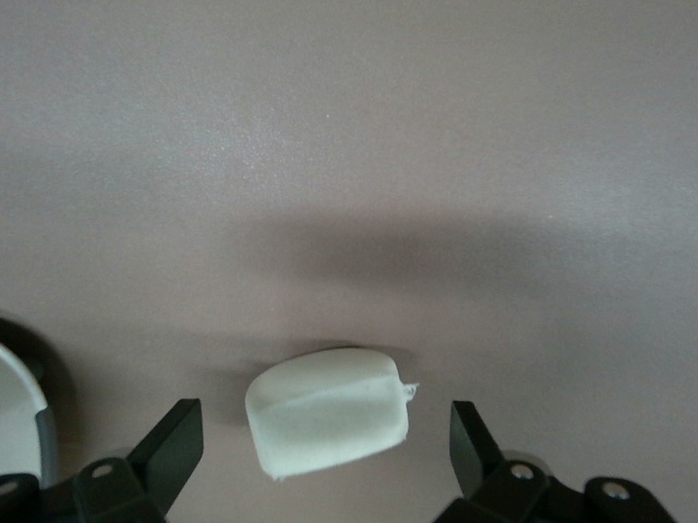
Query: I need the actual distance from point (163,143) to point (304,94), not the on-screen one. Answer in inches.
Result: 2.5 in
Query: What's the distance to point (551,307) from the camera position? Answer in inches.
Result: 7.7 in
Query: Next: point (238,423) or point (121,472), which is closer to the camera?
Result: point (121,472)
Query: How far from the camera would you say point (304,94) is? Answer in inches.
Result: 7.0 in
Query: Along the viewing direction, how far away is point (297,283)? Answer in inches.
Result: 7.5 in
